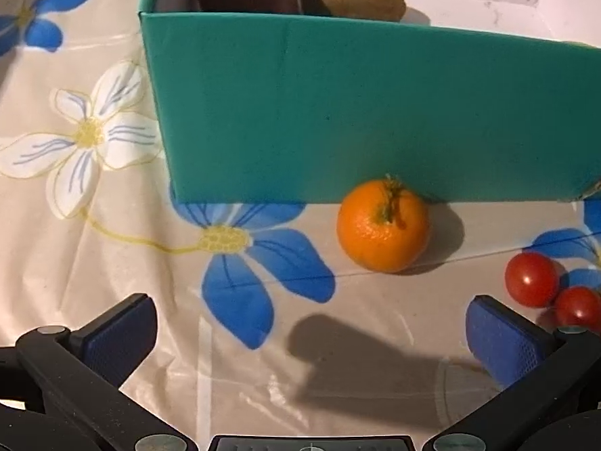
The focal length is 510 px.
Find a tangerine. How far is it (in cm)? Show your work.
Location: (383, 225)
Edges: (343, 199), (421, 253)
Apparent span = √((421 - 343)² + (253 - 199)²) = 95 px
True span ≈ 4.1 cm
Distance from the camera = focal length × true span / apparent span = 510 × 4.1 / 95 = 22.0 cm
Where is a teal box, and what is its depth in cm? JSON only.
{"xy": [417, 117], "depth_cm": 20.1}
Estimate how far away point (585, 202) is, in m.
0.264
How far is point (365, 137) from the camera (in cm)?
21.0
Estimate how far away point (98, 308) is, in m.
0.203
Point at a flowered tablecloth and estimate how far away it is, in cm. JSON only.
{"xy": [51, 83], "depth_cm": 28.6}
